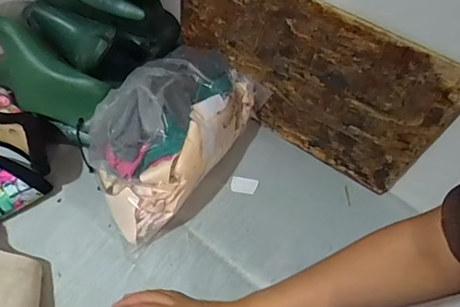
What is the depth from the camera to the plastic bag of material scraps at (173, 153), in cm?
56.7
